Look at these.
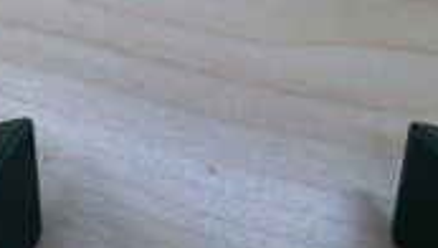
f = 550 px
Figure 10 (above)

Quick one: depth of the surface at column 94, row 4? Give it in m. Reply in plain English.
Around 0.130 m.
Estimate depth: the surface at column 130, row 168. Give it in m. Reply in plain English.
0.109 m or so.
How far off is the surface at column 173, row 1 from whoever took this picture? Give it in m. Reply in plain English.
0.132 m from the camera.
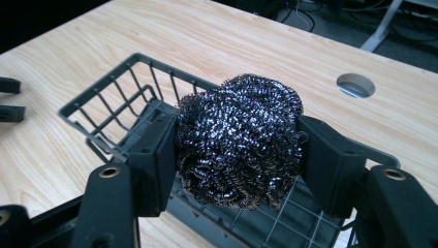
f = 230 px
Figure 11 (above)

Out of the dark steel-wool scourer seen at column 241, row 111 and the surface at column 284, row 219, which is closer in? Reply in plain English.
The dark steel-wool scourer seen at column 241, row 111 is closest.
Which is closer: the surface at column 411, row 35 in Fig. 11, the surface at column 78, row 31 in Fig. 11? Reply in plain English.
The surface at column 78, row 31 in Fig. 11.
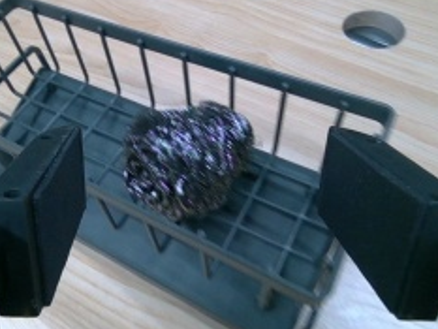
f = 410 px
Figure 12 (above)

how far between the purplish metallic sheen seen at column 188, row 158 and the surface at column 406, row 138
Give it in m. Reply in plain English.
~0.184 m
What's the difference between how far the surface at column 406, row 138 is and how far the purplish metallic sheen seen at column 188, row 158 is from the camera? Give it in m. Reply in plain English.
The surface at column 406, row 138 sits 0.117 m further back.
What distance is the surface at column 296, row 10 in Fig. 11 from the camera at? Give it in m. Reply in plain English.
1.677 m.
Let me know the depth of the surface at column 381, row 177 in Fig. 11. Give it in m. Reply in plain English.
Looks like 0.064 m.
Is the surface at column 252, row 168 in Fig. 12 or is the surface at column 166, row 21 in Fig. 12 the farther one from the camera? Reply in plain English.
The surface at column 166, row 21 in Fig. 12, I'd say.
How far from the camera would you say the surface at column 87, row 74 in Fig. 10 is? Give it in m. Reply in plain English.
The camera is 0.119 m from the surface at column 87, row 74 in Fig. 10.
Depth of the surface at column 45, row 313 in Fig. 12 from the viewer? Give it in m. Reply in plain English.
Roughly 0.233 m.
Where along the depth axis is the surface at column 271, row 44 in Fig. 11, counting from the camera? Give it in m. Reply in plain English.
Looks like 0.384 m.
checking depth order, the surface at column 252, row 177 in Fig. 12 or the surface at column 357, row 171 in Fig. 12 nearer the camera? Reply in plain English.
The closer one is the surface at column 357, row 171 in Fig. 12.
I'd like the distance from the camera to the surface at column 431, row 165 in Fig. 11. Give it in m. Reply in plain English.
About 0.237 m from the camera.
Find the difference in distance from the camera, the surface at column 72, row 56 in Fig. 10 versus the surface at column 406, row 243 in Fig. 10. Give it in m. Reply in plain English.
About 0.020 m.
